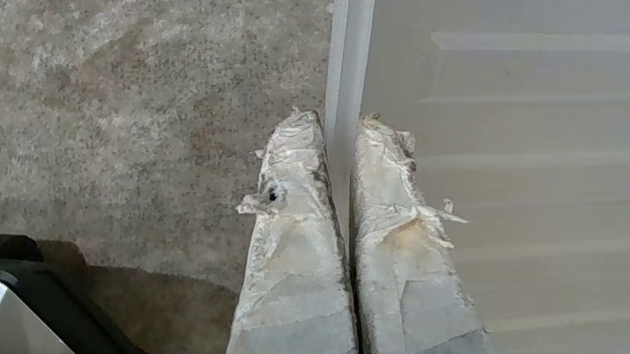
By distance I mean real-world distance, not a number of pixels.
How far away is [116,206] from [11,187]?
0.13m

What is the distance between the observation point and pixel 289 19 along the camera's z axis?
2.014 feet

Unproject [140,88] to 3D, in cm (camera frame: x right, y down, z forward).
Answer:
(-20.8, -10.6, 60.8)

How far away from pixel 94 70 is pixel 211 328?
13.19 inches

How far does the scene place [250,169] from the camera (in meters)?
0.61

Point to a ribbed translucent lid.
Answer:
[580,111]

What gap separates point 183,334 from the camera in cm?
59.7

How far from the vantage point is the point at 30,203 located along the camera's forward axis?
1.969 ft

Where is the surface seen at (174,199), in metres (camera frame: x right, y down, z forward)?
(-0.165, 0.026, 0.603)

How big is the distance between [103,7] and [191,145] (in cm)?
20.1

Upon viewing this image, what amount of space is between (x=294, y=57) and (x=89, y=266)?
0.34 metres

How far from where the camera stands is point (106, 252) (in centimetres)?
59.9

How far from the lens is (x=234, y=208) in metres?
0.61

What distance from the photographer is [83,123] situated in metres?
0.60

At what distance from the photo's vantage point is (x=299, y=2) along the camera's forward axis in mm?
615
